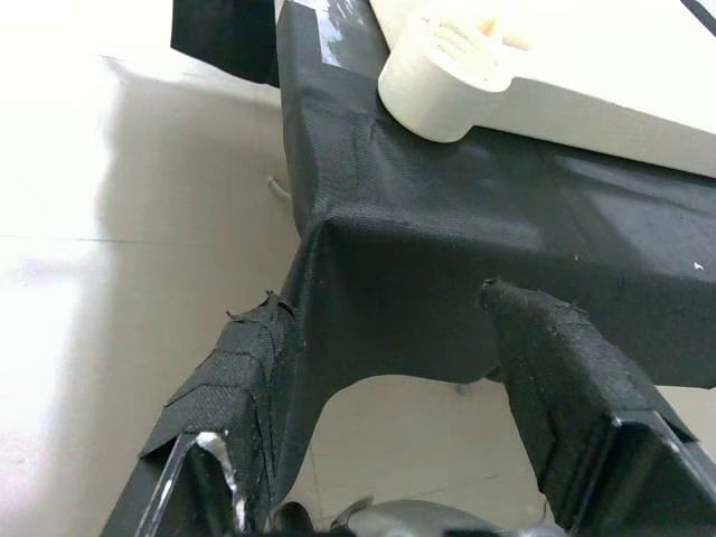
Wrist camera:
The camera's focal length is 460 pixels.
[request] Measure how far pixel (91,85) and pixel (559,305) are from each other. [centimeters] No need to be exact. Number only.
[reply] 111
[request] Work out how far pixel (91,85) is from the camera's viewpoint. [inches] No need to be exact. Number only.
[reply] 37
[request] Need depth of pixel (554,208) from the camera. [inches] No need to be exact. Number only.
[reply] 10
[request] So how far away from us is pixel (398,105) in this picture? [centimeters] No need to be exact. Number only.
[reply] 24
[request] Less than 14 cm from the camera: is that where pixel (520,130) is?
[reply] no
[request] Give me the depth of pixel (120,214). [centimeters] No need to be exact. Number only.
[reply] 84
